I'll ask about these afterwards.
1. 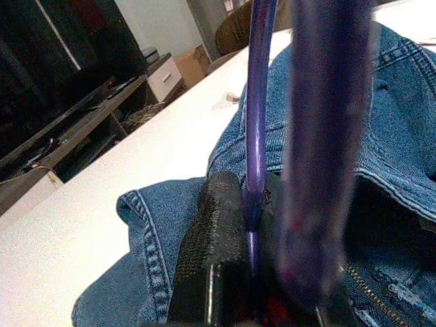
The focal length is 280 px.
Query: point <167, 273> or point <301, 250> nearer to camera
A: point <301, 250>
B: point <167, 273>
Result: A
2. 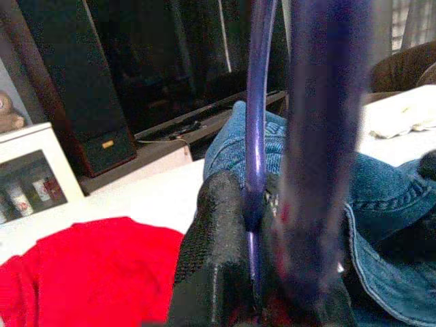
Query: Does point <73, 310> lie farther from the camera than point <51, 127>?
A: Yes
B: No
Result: B
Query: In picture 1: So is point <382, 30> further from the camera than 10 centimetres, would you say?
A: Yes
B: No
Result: A
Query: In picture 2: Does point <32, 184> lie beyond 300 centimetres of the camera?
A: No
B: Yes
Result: A
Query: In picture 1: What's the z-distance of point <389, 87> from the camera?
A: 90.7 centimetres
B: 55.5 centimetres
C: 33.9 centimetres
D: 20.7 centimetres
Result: D
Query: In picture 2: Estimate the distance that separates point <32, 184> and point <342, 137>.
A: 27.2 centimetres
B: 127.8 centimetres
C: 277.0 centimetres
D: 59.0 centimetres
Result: B
